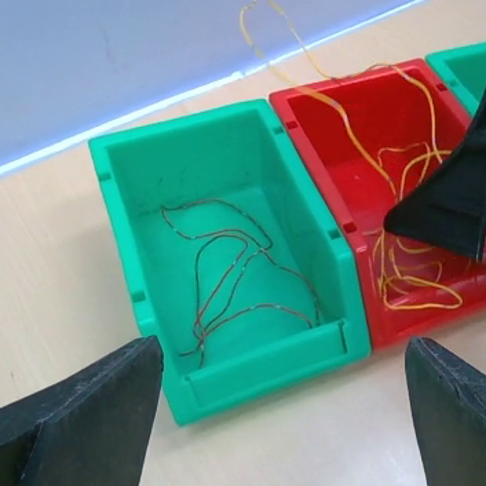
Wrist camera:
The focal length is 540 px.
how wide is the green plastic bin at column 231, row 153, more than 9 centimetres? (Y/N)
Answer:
Y
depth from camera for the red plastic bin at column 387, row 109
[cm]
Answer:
38.2 centimetres
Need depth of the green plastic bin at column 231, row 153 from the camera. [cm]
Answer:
36.7 centimetres
